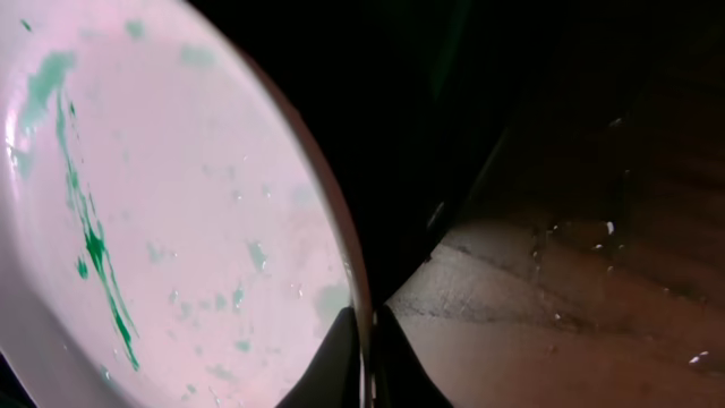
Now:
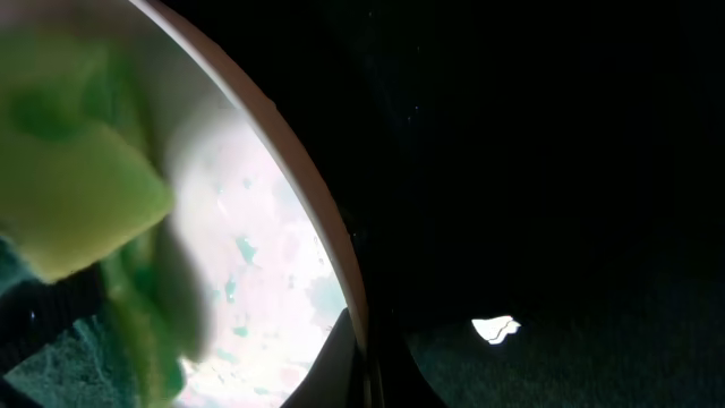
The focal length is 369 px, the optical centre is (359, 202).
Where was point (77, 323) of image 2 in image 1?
moved
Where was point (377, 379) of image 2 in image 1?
on the gripper
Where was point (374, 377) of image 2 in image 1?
on the gripper
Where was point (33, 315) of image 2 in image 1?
moved
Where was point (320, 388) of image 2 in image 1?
on the gripper
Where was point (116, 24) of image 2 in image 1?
out of view
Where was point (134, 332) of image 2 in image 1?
on the gripper
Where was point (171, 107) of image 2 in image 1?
out of view
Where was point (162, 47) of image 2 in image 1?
out of view
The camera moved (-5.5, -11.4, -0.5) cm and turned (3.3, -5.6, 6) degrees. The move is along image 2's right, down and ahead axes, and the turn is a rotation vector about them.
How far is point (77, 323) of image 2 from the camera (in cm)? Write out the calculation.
In image 1: it moved, so can't triangulate
Depth by eye ≈ 8.8 cm
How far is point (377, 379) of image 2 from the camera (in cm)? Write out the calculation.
In image 1: it moves with the camera, so can't triangulate
Depth by eye ≈ 6.2 cm
